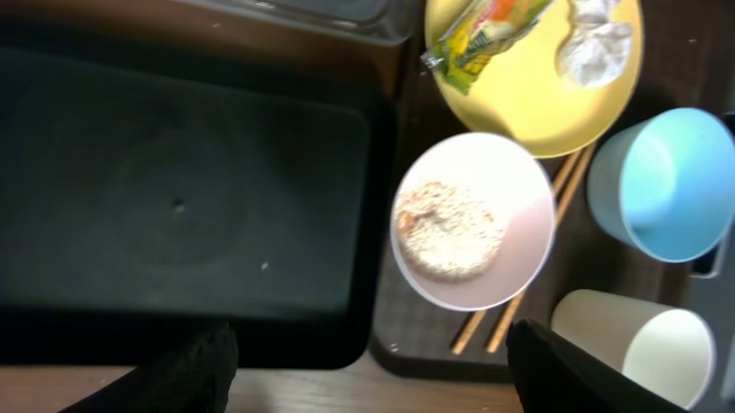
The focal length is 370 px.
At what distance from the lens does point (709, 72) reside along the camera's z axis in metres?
0.338

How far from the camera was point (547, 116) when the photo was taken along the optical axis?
11.93 inches

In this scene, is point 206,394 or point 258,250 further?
point 258,250

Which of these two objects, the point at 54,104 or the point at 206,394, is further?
the point at 54,104

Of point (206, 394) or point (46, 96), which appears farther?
point (46, 96)

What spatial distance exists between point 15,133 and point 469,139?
0.280 meters

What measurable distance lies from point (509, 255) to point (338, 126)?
0.535ft

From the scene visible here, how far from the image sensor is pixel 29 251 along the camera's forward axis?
0.753 feet

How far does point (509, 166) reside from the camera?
25.7 cm

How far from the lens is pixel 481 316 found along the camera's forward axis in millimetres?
304

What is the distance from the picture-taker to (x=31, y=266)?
0.756ft

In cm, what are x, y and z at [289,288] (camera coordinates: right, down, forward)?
(-5.8, 5.9, 26.8)

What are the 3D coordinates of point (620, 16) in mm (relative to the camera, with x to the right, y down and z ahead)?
(201, -153, 297)

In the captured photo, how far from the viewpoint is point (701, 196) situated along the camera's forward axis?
314 mm

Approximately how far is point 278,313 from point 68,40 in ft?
0.696

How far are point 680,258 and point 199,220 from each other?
1.180ft

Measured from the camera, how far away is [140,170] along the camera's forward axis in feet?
0.788
